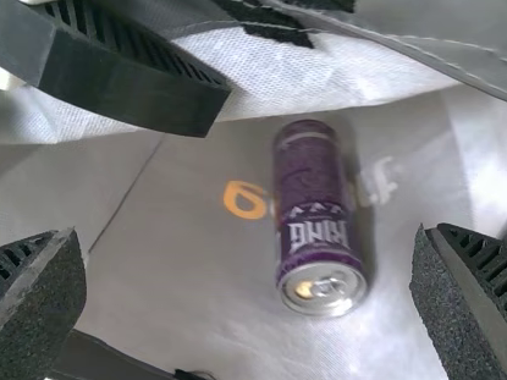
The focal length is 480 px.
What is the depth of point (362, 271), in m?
0.291
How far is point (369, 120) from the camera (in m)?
0.393
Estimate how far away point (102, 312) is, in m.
0.249
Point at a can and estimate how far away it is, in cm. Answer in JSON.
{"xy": [313, 211], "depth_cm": 30.7}
